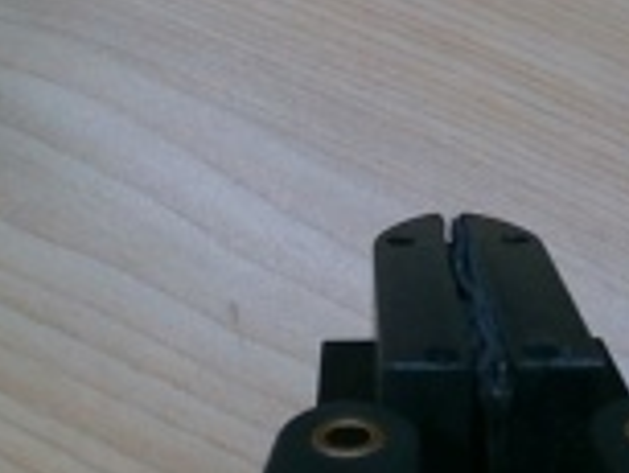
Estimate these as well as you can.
[INFO] the spot at (x=232, y=207)/the spot at (x=400, y=335) closer to camera: The spot at (x=400, y=335)
[INFO] the spot at (x=26, y=150) depth value: 19 centimeters
[INFO] the spot at (x=265, y=405) depth (from camera): 16 centimeters
